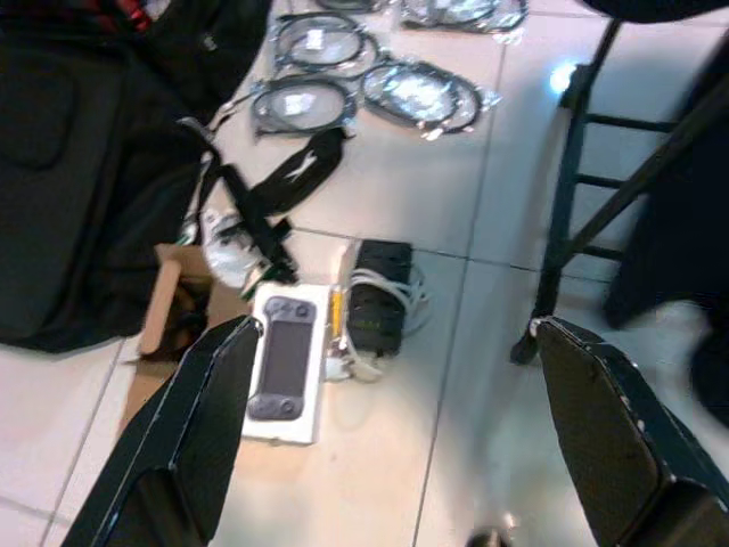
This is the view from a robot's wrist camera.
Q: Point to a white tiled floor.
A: column 455, row 285
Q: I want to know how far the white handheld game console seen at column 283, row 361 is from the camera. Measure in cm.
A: ~72.0 cm
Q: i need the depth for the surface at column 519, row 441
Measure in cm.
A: ~69.4 cm
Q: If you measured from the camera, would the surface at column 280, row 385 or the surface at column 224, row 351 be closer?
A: the surface at column 224, row 351
